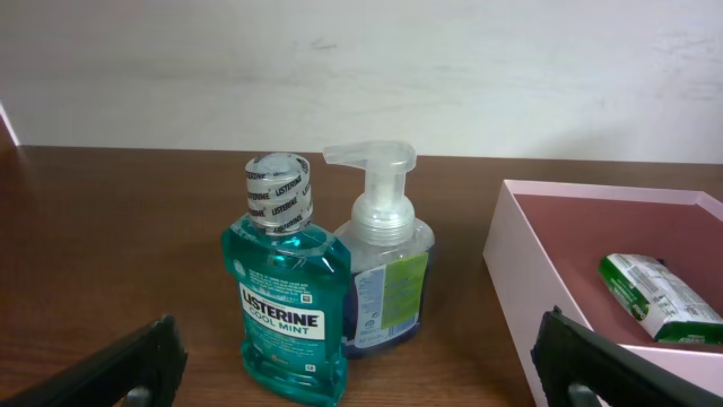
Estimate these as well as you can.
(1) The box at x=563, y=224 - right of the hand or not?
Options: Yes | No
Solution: Yes
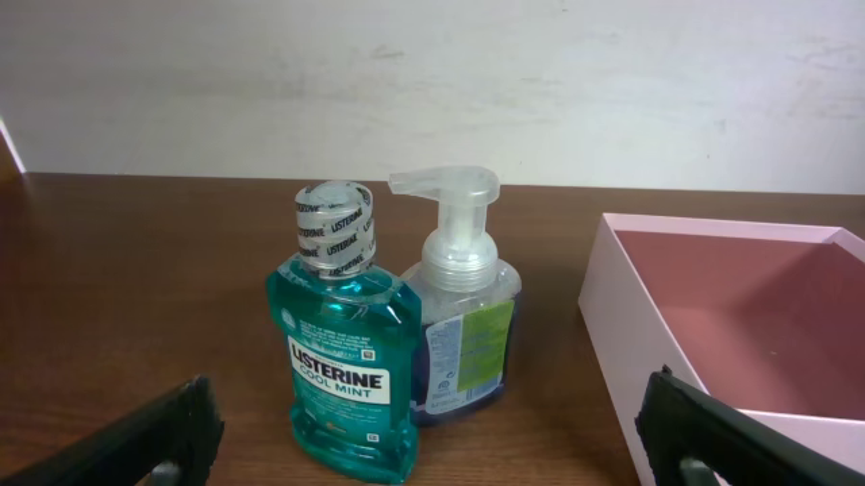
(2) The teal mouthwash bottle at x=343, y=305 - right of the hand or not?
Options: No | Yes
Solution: No
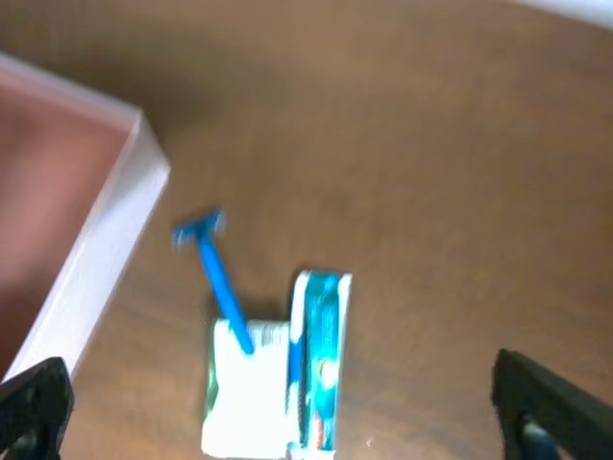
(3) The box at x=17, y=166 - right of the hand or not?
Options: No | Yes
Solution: No
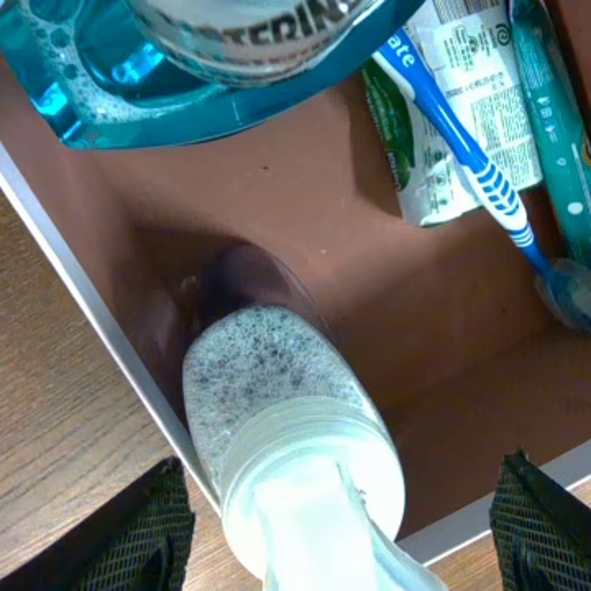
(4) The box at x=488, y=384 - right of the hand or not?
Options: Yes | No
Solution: Yes
